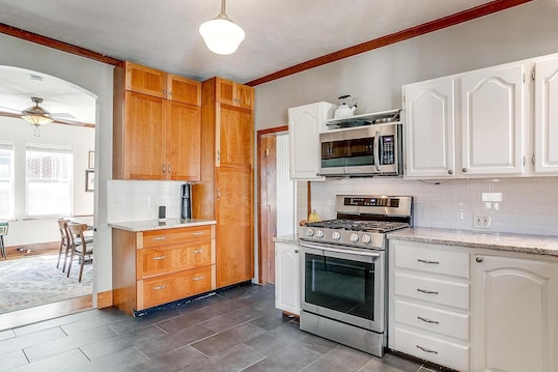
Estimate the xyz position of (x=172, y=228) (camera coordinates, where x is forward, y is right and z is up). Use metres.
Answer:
(3.57, -1.14, -0.46)

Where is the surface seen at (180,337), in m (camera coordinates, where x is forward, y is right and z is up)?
(2.86, -0.85, -1.31)

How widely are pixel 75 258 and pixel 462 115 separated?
6571 millimetres

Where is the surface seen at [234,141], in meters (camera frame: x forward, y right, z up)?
(4.27, -0.57, 0.57)

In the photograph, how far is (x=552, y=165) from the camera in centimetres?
208

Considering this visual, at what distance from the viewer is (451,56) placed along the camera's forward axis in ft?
9.16

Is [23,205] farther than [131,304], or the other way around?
[23,205]

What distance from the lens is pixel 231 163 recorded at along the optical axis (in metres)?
4.22

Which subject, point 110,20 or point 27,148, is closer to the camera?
point 110,20

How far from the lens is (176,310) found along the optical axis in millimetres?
3510

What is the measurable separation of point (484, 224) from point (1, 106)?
23.7 feet

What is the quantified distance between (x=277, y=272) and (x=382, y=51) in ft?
7.90

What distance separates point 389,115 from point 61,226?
5.25m

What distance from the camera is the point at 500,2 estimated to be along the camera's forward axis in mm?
2506

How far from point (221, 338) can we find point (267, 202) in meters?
1.99

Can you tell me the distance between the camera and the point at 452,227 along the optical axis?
2730 millimetres

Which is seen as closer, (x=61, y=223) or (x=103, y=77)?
(x=103, y=77)

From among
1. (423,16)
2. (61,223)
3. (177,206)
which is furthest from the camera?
(61,223)

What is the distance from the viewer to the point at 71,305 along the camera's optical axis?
12.2 ft

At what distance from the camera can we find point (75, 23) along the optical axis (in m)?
2.91

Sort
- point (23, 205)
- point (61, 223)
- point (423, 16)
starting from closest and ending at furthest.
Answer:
point (423, 16)
point (61, 223)
point (23, 205)

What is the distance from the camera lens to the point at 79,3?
2.59m

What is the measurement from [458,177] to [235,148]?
2664 mm
